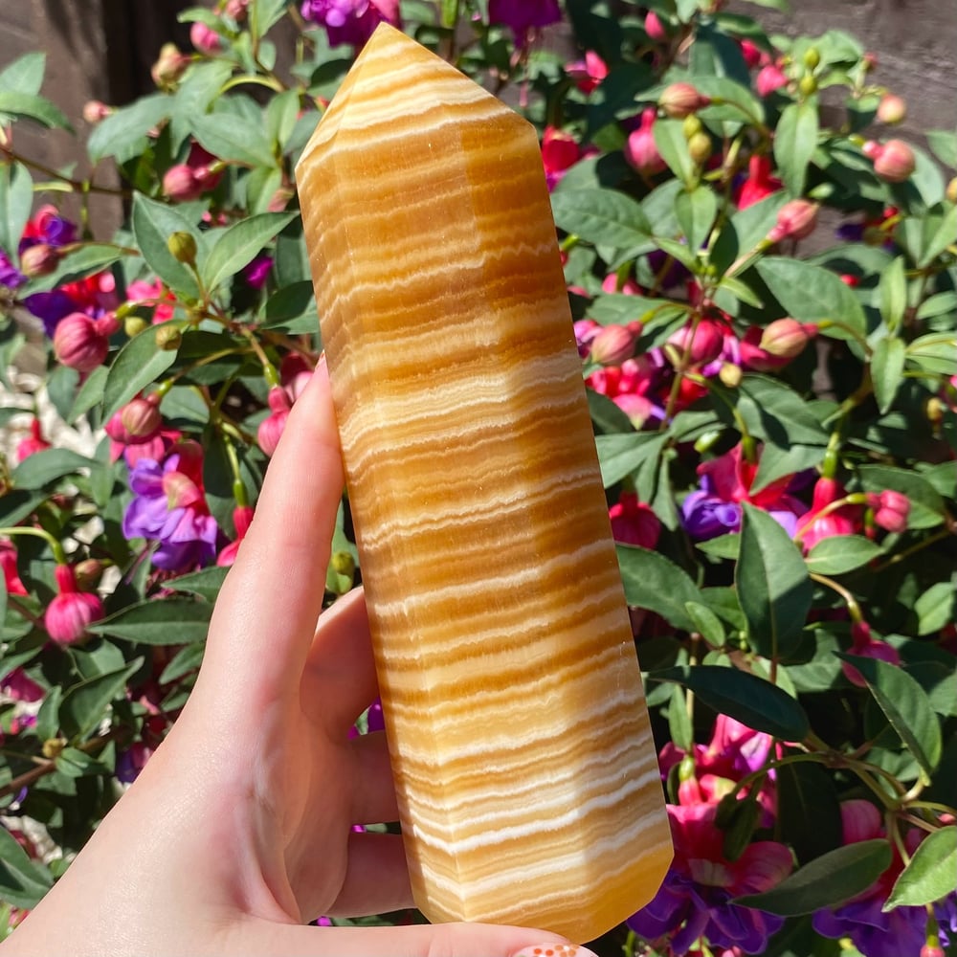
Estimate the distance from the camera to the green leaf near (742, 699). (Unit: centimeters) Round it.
35 cm
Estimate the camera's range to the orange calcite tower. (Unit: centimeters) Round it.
31 cm
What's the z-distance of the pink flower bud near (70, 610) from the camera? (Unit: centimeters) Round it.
43 cm
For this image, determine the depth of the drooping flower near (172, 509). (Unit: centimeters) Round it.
42 cm
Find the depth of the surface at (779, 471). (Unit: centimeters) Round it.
41 cm
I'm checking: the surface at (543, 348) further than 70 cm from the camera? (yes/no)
No
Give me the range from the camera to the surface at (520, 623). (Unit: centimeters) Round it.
31 cm
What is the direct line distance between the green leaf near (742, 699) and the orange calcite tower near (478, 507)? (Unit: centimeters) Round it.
9 cm
